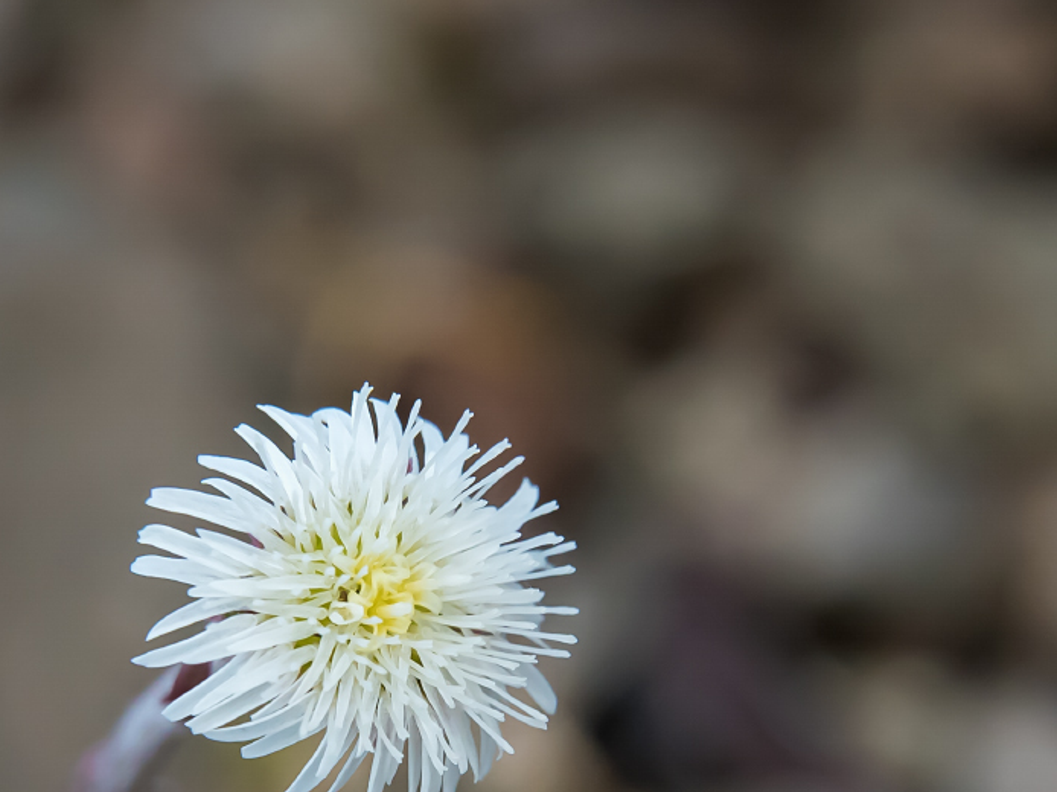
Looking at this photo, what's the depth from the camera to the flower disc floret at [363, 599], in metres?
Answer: 0.098 metres.
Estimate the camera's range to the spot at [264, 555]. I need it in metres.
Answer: 0.098 metres.
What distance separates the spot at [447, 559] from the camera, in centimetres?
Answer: 9.9 centimetres.
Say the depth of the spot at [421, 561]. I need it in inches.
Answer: 3.9 inches.
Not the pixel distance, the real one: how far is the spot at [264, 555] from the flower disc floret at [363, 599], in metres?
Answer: 0.004 metres.
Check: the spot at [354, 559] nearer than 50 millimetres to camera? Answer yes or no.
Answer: No.
